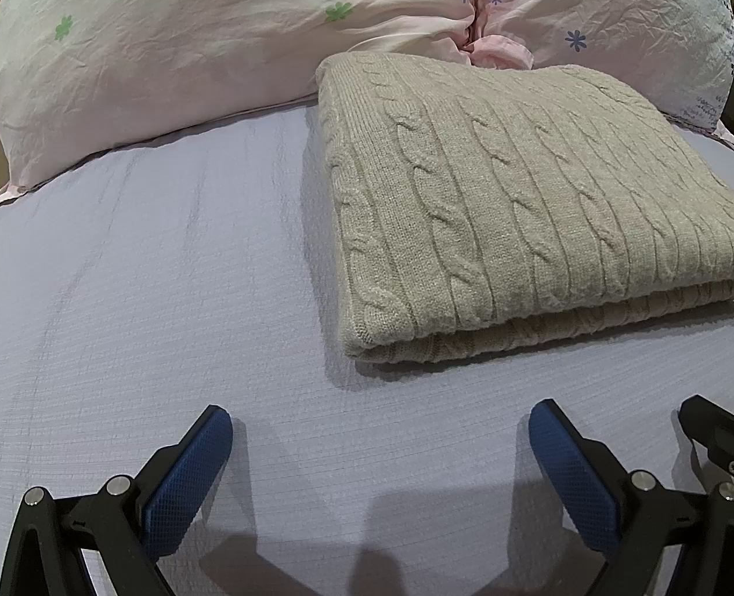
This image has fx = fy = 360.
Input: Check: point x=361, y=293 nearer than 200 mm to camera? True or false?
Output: True
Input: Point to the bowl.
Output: No bowl in view
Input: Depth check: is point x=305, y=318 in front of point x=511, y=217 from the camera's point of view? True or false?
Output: False
